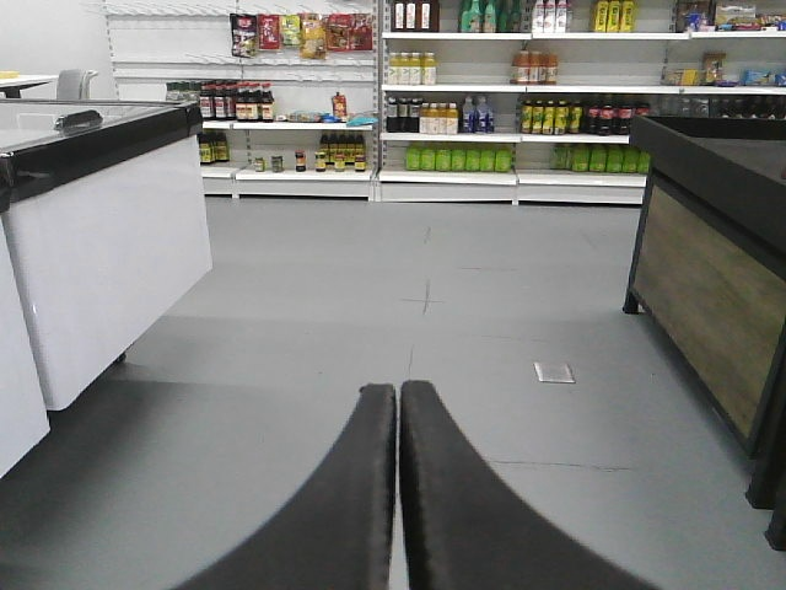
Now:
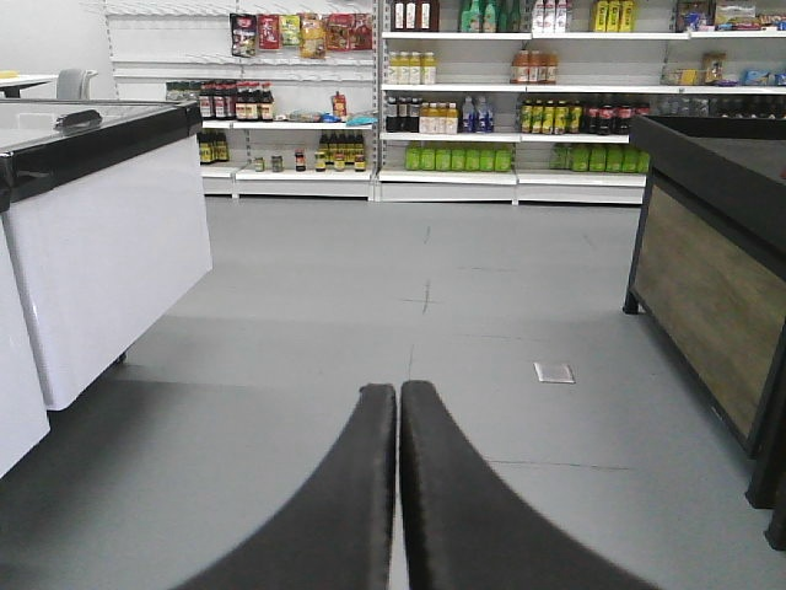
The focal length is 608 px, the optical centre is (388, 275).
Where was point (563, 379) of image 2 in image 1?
[563, 379]
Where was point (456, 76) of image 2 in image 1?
[456, 77]
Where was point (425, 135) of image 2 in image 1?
[425, 136]
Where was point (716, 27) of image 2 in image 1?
[716, 27]
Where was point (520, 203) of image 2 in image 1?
[520, 203]
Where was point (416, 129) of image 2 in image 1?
[417, 129]
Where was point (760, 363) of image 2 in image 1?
[760, 363]
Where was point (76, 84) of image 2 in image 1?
[76, 84]
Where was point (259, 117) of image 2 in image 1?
[260, 117]
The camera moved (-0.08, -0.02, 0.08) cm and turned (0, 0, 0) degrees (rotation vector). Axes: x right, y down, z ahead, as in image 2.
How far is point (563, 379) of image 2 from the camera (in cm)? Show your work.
Match in image 1: (563, 379)
Lens distortion: small
Without the rotation = (563, 379) rotated by (0, 0, 0) degrees = (563, 379)
Parallax in x = 563 − 563 = 0 px, too small to triangulate
Depth ≈ 197.1 cm
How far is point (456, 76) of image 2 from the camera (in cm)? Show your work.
Match in image 1: (456, 77)
Lens distortion: small
Without the rotation = (456, 77) rotated by (0, 0, 0) degrees = (456, 77)
Parallax in y = 77 − 76 = 1 px, too small to triangulate
Depth ≈ 409.5 cm
